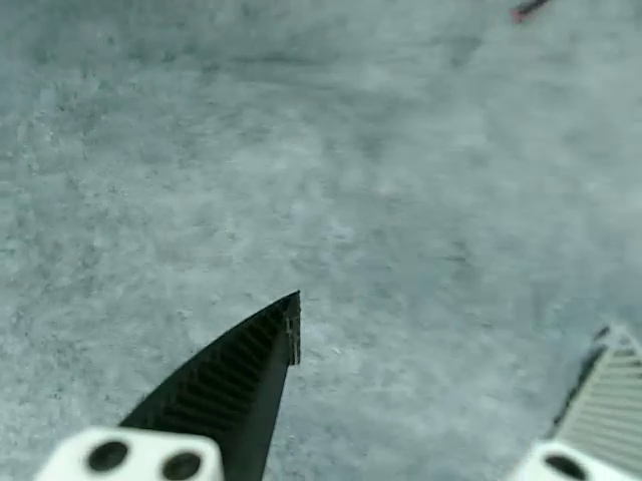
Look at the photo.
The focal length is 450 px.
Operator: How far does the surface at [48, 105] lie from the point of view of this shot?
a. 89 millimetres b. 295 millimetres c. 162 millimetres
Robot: c.
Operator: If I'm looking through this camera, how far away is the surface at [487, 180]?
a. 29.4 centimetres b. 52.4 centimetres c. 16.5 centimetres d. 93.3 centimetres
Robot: c.
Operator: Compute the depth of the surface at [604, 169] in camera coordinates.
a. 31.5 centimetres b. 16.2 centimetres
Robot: b.
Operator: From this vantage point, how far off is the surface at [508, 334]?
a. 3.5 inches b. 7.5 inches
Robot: b.
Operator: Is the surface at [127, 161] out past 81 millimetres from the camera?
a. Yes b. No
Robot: a.
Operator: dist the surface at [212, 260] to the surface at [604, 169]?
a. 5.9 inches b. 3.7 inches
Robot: a.
